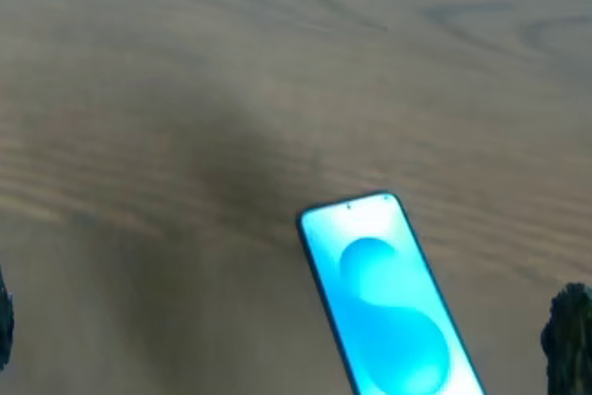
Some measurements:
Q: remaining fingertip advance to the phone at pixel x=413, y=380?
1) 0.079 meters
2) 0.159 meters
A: 2
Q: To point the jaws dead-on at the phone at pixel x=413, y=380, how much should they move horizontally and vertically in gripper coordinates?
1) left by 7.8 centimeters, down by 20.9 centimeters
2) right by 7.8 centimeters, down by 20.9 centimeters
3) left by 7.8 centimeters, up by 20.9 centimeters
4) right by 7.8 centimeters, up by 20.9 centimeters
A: 2
